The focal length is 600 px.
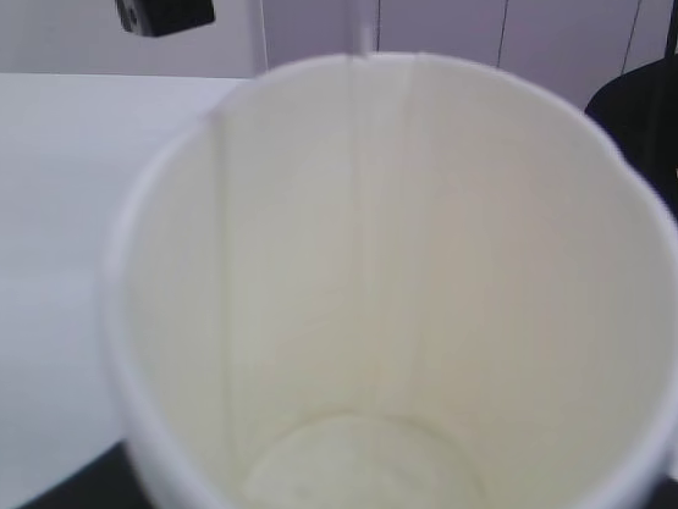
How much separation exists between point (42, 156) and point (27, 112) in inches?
3.16

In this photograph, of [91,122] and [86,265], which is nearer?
[86,265]

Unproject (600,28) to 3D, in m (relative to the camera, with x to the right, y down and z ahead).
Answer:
(0.728, -0.630, 1.659)

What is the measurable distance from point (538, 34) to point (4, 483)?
1.77 metres

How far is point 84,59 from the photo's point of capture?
0.78 meters

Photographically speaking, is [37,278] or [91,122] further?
[91,122]

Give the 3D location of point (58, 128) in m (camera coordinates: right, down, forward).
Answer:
(-0.199, -0.090, 0.433)

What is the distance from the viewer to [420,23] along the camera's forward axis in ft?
5.61

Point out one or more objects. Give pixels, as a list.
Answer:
- small black box (163, 0)

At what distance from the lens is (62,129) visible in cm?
43.2

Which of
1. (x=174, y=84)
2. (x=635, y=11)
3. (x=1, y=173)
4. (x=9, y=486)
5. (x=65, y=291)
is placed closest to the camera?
(x=9, y=486)

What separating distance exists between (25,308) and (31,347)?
0.090 ft

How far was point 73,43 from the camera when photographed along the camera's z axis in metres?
0.76

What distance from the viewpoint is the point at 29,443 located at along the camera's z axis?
219mm

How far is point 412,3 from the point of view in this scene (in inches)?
66.05

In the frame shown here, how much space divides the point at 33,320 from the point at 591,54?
5.818 ft

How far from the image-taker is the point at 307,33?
178.3cm

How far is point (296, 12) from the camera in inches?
69.16
